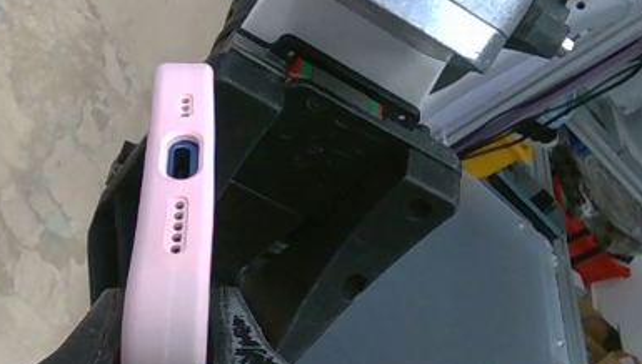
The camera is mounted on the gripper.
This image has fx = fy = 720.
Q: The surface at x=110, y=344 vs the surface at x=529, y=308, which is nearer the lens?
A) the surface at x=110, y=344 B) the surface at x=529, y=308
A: A)
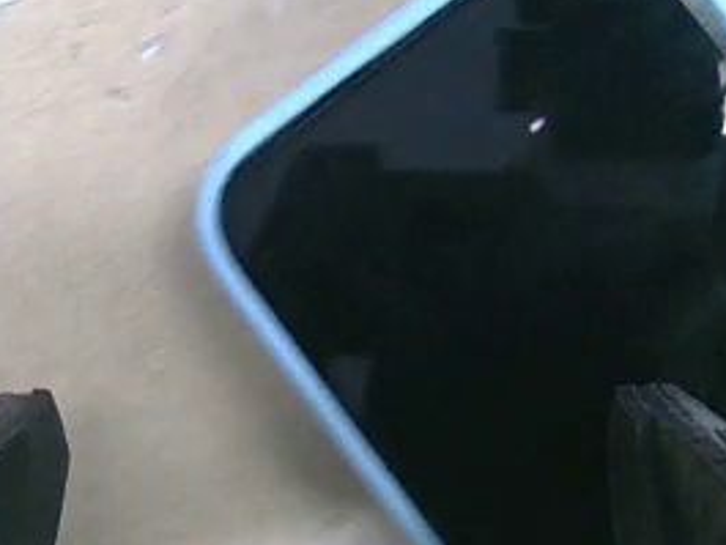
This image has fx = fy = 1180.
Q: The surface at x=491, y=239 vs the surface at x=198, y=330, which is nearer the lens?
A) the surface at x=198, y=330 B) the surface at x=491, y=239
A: B)
